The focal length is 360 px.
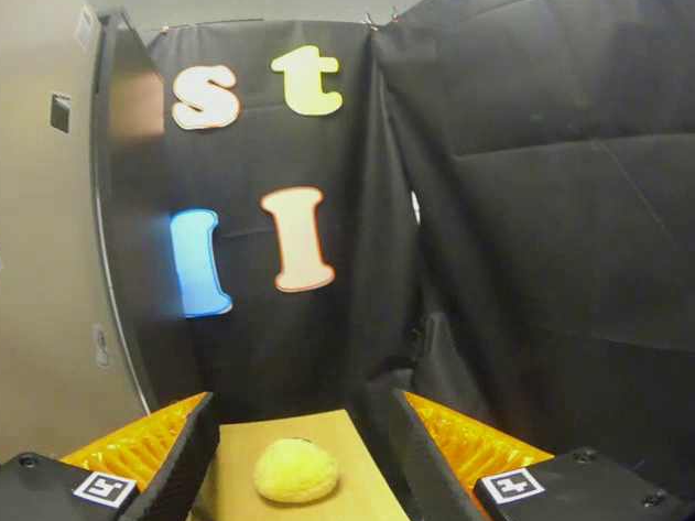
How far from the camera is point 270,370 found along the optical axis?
0.937 metres

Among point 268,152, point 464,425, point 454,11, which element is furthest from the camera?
point 268,152

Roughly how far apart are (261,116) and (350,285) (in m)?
0.612

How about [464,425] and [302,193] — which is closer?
[464,425]

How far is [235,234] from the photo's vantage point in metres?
0.874

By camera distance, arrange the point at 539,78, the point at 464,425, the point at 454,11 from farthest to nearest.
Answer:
1. the point at 454,11
2. the point at 539,78
3. the point at 464,425

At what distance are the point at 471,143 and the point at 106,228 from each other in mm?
720

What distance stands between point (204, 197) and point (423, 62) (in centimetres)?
71.8

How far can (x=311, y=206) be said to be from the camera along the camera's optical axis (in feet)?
3.116

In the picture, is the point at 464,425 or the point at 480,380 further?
the point at 480,380

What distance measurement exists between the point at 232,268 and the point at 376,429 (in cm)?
71.8

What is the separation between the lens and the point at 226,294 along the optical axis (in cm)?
86.6

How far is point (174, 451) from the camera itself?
8.8cm

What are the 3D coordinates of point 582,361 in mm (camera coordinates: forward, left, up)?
(518, -443, -212)

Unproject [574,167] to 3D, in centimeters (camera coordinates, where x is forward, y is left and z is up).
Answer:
(50.4, -40.8, 17.6)

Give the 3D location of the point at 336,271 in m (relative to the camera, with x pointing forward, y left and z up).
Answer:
(0.997, 0.030, -0.036)

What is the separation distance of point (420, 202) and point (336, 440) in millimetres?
723

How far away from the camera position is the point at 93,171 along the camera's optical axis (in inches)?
10.99

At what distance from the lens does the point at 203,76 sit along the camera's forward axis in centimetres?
80.0

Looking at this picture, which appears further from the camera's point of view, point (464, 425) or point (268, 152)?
point (268, 152)

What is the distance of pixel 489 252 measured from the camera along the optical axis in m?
0.722

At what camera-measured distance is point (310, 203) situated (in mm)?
948

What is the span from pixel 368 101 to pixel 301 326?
788 millimetres
